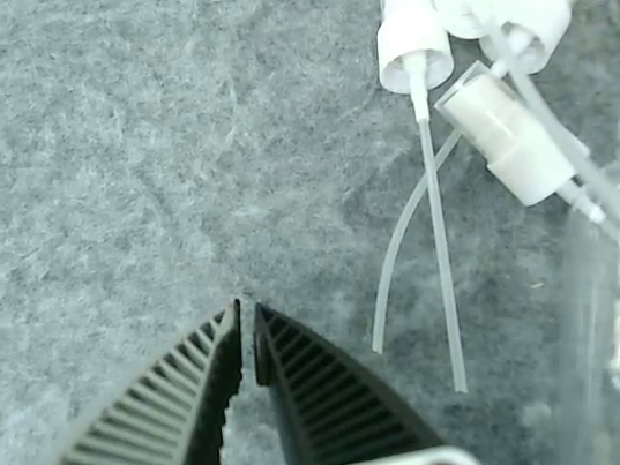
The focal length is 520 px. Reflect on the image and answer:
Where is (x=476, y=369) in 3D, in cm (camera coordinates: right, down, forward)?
(4.7, 3.9, 15.0)

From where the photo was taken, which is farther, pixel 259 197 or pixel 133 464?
pixel 259 197

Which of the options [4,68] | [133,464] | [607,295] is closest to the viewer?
[133,464]

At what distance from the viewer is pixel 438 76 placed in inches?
6.62

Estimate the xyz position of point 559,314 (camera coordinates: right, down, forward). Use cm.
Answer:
(7.1, 2.3, 15.1)

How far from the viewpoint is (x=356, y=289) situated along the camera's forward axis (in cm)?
16.1

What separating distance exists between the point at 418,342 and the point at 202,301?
0.068 metres

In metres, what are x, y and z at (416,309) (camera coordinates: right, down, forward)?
(0.032, 0.023, 0.156)

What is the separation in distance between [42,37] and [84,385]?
0.437 feet

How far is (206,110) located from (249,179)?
0.103ft

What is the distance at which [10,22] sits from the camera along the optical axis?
0.205 m

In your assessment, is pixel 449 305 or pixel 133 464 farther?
pixel 449 305

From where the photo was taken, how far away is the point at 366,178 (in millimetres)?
169

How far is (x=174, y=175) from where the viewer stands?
0.179 m

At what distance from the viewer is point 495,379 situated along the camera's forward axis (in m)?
0.148

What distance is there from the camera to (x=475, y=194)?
6.40 inches

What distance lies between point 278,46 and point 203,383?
0.422 feet

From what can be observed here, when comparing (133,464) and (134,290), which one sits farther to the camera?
(134,290)

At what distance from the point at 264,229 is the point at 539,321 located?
0.285ft

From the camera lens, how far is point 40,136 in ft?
0.622

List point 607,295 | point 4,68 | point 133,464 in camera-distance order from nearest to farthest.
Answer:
point 133,464 < point 607,295 < point 4,68

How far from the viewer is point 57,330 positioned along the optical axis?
0.171 meters
